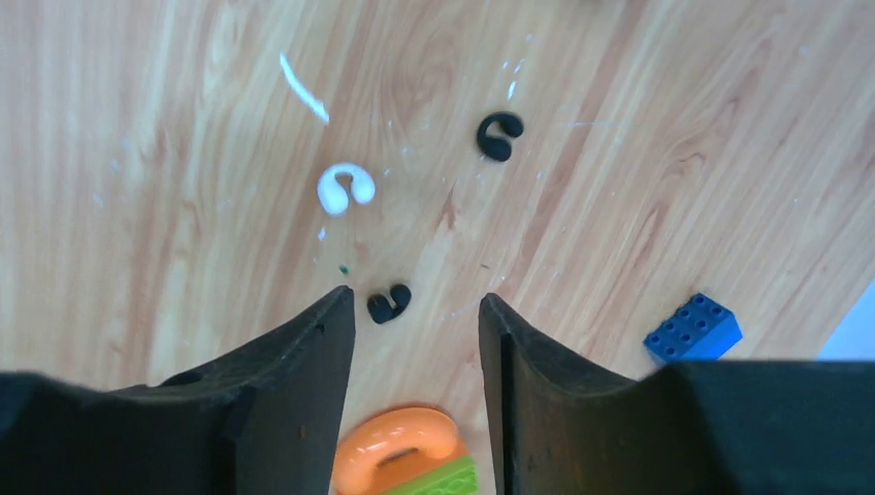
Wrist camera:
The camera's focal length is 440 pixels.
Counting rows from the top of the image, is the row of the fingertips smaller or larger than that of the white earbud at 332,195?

larger

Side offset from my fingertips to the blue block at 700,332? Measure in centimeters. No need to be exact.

right: 21

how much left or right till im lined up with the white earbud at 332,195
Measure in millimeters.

left: 44

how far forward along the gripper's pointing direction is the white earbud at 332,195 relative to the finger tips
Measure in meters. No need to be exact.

0.08

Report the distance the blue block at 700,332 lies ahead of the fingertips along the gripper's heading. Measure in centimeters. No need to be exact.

9

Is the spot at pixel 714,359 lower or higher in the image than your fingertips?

lower

